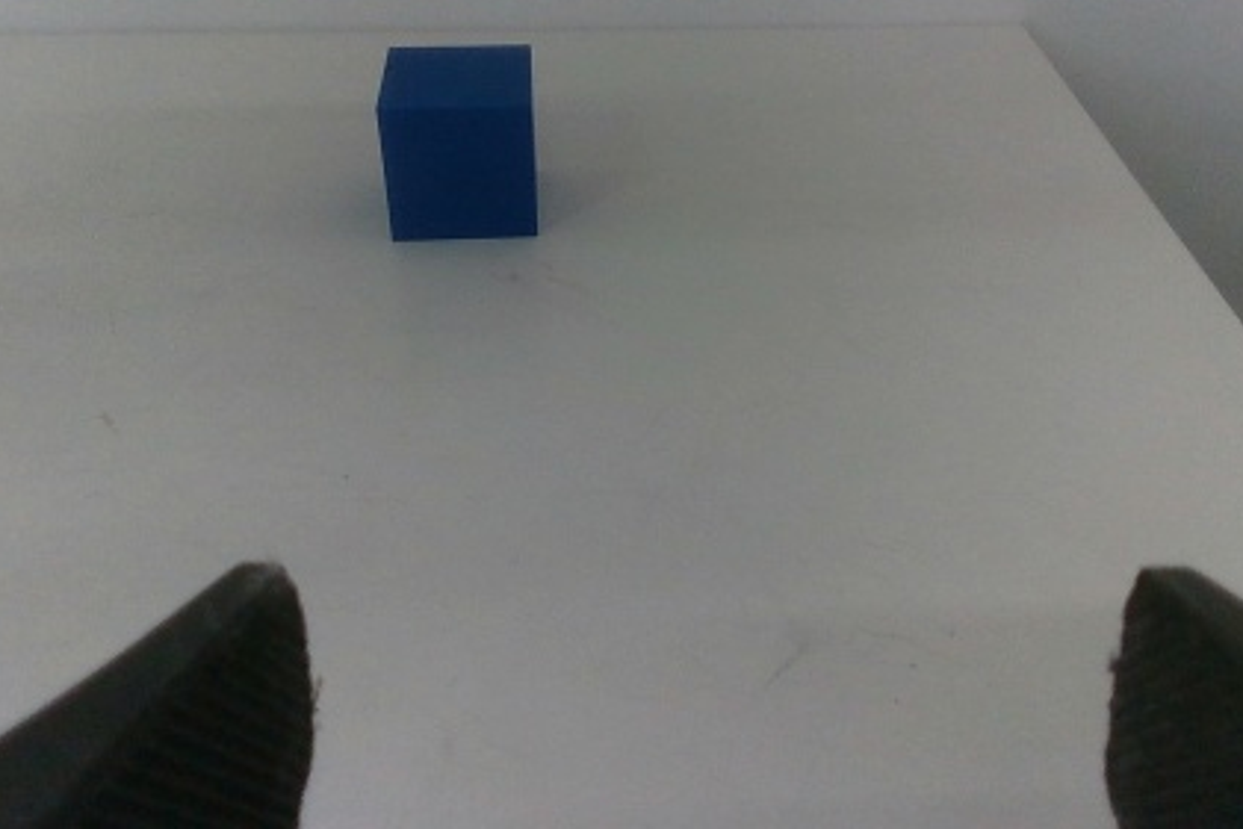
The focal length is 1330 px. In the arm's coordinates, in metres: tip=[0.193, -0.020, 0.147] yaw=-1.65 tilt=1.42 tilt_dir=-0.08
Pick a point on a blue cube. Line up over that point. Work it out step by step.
Blue cube: at (462, 143)
Where the gripper would land: below the image
Offset right in the image ≈ -0.067 m
Offset up in the image ≈ 0.331 m
Image right, in the arm's axes = (cos(yaw), sin(yaw)) = (cos(-1.65), sin(-1.65)) = (-0.079, -0.997)
Image up, in the arm's axes = (-sin(yaw), cos(yaw)) = (0.997, -0.079)
Move = offset right × image right + offset up × image up = -0.067 × (-0.079, -0.997) + 0.331 × (0.997, -0.079) = (0.335, 0.041) m
Target = tip + move = (0.193, -0.020) + (0.335, 0.041) = (0.528, 0.021) m
Distance to move = √(0.335² + 0.041²) = 0.337 m
Lined up to begin with (within 0.02 m)? 0.337 ≥ 0.02, so no
